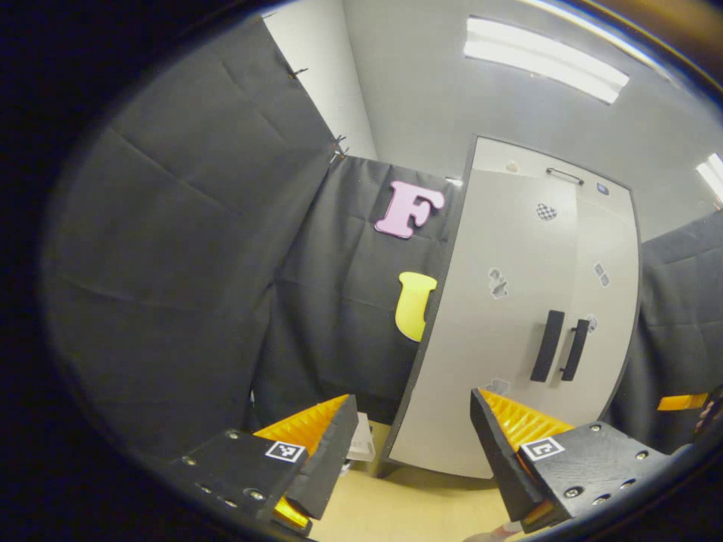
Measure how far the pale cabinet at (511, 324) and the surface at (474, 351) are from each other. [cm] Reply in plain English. Straight line: 9.4 centimetres.
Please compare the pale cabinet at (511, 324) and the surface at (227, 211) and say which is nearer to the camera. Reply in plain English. Pretty sure it's the pale cabinet at (511, 324).
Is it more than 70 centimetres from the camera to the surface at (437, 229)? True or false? True.
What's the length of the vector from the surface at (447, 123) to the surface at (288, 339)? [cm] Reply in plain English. About 256.5 centimetres apart.
